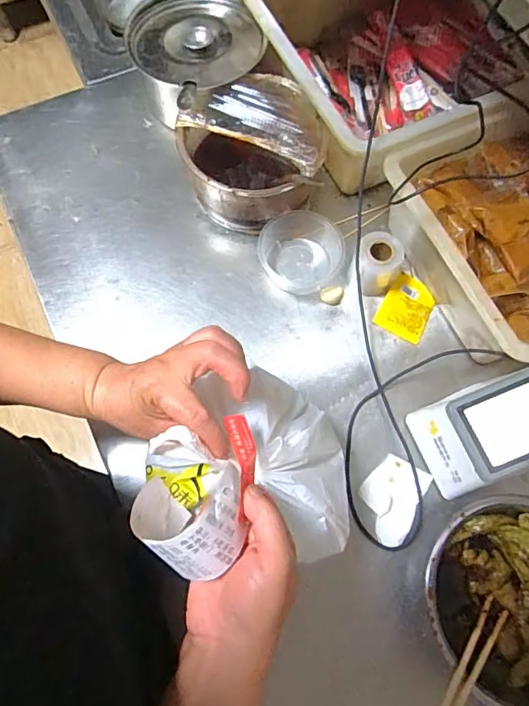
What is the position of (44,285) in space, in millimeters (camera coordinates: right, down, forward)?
(-272, -84, 595)

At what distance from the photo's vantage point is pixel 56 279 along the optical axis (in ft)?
1.97

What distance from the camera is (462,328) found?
1.934 feet

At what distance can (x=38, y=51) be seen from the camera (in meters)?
1.84

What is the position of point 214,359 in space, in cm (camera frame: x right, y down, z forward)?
(-3.4, 0.5, 32.3)

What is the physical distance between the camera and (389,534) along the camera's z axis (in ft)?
1.68

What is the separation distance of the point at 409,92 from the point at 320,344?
387mm

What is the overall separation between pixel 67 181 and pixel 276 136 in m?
0.29

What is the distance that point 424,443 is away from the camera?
540mm

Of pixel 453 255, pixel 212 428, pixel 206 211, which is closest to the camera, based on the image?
pixel 212 428

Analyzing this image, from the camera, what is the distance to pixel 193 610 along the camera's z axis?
0.33 meters

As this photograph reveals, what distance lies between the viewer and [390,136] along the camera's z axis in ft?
1.75

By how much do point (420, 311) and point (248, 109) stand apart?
32.4cm

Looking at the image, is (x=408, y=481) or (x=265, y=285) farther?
(x=265, y=285)

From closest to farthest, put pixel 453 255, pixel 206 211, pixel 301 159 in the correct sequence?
pixel 453 255 < pixel 301 159 < pixel 206 211

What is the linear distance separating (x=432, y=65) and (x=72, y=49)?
21.26 inches

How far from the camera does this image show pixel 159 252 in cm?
62.0

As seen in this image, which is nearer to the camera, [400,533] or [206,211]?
[400,533]

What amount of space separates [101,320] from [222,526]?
36.3cm

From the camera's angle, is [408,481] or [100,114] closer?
[408,481]

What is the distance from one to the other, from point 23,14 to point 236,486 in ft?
7.01

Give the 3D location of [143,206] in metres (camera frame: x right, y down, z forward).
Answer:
(-0.162, -0.196, 0.642)

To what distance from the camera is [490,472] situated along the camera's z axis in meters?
0.46
